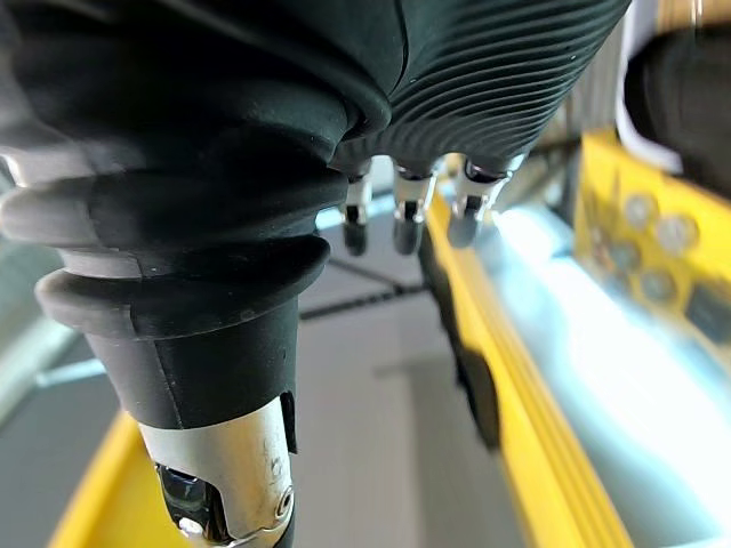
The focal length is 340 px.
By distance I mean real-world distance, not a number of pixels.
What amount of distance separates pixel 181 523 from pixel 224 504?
0.012 metres

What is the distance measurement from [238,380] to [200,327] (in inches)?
0.75

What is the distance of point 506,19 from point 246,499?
4.82 inches

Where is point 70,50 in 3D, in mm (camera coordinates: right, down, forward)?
(-33, -27, 39)

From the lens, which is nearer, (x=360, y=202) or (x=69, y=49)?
(x=69, y=49)

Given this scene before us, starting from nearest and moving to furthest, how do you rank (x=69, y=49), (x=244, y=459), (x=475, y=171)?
(x=69, y=49) → (x=244, y=459) → (x=475, y=171)

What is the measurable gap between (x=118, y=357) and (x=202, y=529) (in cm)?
5.1

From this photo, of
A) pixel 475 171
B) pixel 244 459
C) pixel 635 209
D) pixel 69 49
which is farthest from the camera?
pixel 635 209

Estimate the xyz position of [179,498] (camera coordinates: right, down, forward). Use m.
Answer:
(-0.043, 0.051, 0.083)

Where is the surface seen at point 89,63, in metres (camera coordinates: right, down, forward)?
(-0.032, -0.027, 0.040)

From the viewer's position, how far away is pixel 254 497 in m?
0.089

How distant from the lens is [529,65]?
0.078 metres

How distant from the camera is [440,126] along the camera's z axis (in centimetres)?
9.4

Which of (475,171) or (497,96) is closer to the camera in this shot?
(497,96)

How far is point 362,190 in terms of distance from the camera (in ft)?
0.511

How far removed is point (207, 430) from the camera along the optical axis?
7.8 centimetres

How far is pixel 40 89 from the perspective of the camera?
41 mm

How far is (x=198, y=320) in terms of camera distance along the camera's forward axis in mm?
62

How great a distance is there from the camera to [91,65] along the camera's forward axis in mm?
40

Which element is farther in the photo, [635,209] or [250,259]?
[635,209]

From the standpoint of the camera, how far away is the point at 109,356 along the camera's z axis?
70mm

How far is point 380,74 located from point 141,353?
0.071 m

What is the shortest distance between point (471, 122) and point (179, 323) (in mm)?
87
